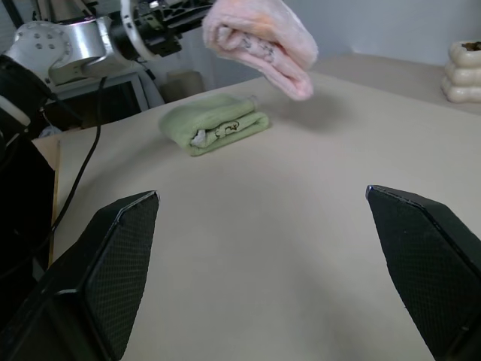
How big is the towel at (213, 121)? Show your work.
True size ≈ 14.4 cm
Edges: (171, 138), (255, 105)
Size in pixels = √((255 − 171)² + (138 − 105)²) = 90 px
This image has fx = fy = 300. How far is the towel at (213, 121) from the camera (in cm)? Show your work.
Distance from the camera = focal length × true size / size in pixels = 300 × 14.4 / 90 = 48.0 cm
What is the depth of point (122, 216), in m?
0.07
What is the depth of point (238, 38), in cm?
34.7
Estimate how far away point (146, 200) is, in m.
0.09
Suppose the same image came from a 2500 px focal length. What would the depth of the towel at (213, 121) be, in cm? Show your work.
Distance from the camera = focal length × true size / size in pixels = 2500 × 14.4 / 90 = 400.0 cm
